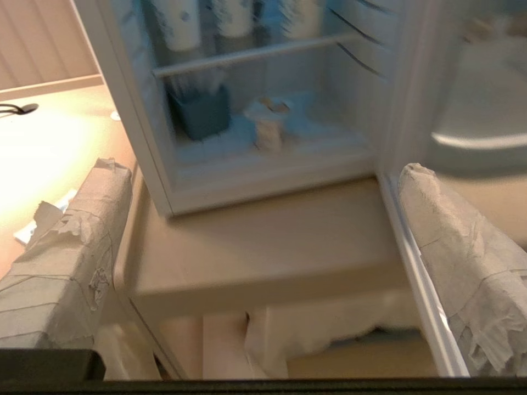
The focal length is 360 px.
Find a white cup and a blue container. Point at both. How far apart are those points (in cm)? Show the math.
White cup: pixel (182, 36), depth ≈ 48.4 cm
Blue container: pixel (202, 113), depth ≈ 57.5 cm
Offset across the image ≈ 8.6 cm
Depth offset = 57.5 - 48.4 = 9.1 cm
Distance = √(offset across the image² + depth offset²) = √(8.6² + 9.1²) = 12.5 cm
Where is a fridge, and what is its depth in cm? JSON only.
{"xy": [394, 83], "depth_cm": 43.4}
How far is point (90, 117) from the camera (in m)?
0.841
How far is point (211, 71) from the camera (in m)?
0.547
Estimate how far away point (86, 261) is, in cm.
8.2
